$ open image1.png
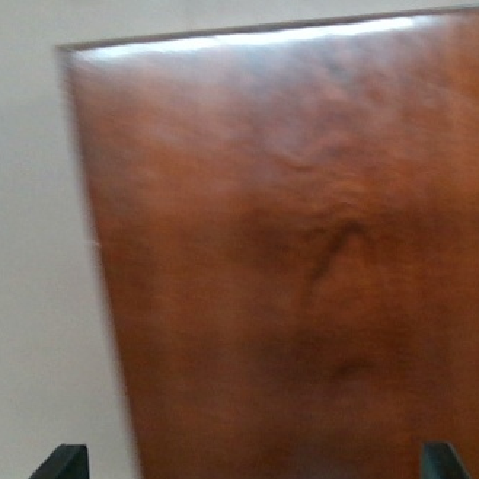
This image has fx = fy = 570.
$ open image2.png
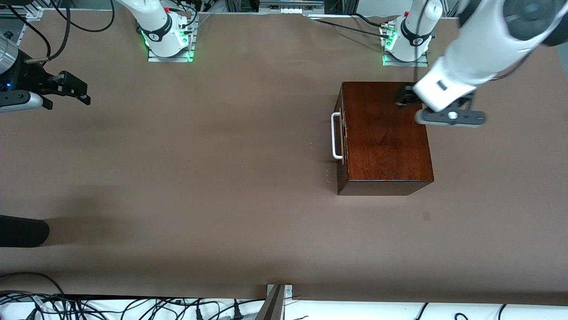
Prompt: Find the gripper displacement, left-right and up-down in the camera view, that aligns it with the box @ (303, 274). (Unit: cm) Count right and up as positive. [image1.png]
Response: [1.6, 3.2]

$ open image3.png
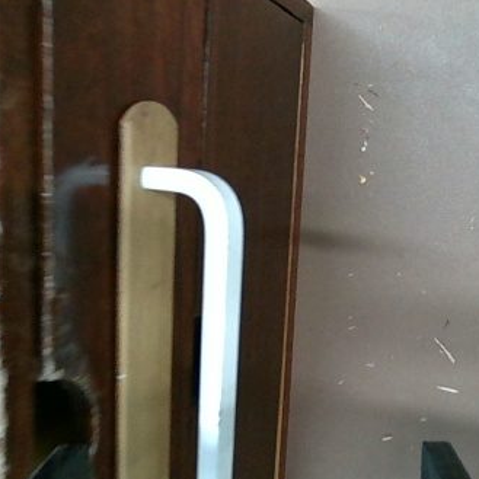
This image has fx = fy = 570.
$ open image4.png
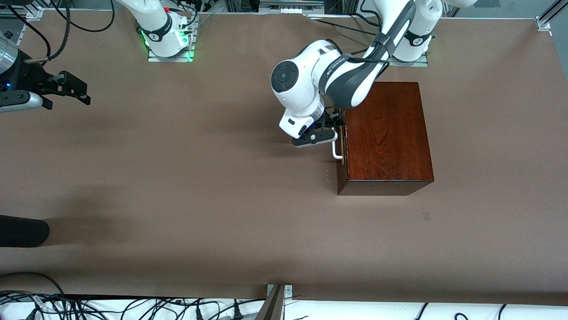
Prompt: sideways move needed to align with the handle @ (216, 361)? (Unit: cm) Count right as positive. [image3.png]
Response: -1.4

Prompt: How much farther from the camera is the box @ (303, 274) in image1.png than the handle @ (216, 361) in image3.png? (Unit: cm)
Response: 16.5

